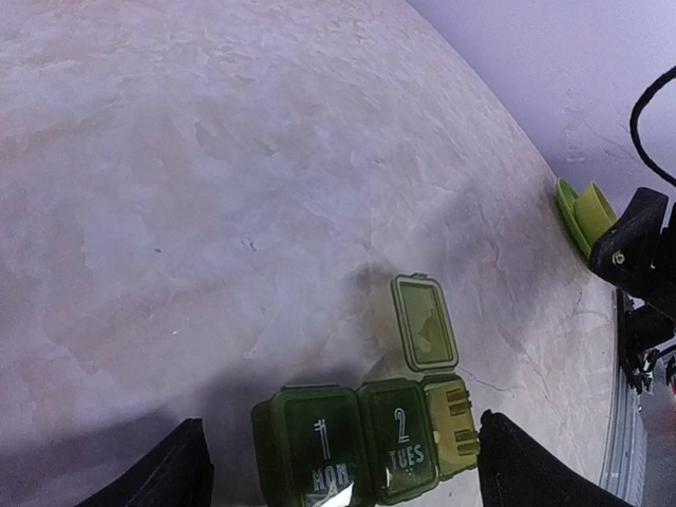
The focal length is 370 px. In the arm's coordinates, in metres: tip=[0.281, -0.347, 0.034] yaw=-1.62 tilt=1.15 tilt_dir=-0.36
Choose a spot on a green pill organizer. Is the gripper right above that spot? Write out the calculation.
Green pill organizer: pixel (336, 446)
Spot straight below the gripper: (338, 439)
Error right in the image ~ 0.000 m
Error up in the image ~ -0.002 m
Image right, in the arm's axes = (cos(yaw), sin(yaw)) = (cos(-1.62), sin(-1.62)) = (-0.049, -0.999)
Image up, in the arm's axes = (-sin(yaw), cos(yaw)) = (0.999, -0.049)
Move = error right * image right + error up * image up = 0.000 * (-0.049, -0.999) + (-0.002) * (0.999, -0.049) = (-0.002, 0.000) m
New position = tip + move = (0.281, -0.347) + (-0.002, 0.000) = (0.279, -0.347) m
Length of the move = sqrt((-0.002)**2 + 0.000**2) = 0.002 m
Lined up (within 0.02 m)? 0.002 < 0.02, so yes
